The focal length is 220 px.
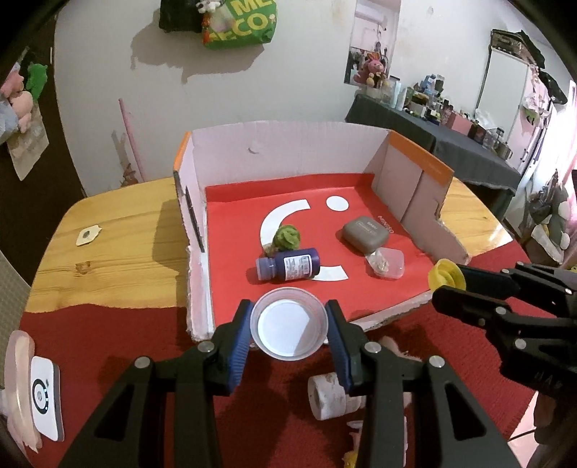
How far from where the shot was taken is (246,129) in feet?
0.73

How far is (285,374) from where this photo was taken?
0.507 feet

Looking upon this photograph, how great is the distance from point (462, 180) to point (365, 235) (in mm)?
1016

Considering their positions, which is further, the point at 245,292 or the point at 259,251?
the point at 259,251

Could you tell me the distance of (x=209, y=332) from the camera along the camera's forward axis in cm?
15.7

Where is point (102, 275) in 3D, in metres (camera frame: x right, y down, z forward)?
(-0.226, 0.034, 0.197)

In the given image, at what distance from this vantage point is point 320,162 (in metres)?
0.28

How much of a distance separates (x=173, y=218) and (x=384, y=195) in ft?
1.02

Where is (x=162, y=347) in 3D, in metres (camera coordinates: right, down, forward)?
(-0.111, 0.087, 0.157)

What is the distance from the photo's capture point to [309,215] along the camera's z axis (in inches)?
11.05

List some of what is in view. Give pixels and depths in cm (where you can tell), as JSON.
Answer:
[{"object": "purple bottle", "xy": [289, 268], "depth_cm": 19.3}, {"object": "small clear box", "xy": [386, 263]}, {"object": "clear plastic lid", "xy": [289, 323]}, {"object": "cardboard box", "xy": [281, 144], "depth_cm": 25.0}, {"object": "green fuzzy ball", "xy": [287, 238], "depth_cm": 20.7}, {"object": "wooden table", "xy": [119, 230], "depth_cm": 24.7}]

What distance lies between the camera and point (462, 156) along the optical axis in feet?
2.33

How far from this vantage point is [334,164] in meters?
0.28

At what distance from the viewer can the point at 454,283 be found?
0.12 meters

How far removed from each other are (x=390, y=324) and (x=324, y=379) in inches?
3.62

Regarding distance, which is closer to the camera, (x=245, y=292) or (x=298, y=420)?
(x=298, y=420)

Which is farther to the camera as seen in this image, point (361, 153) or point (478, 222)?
point (478, 222)

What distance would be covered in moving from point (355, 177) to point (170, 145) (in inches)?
45.66
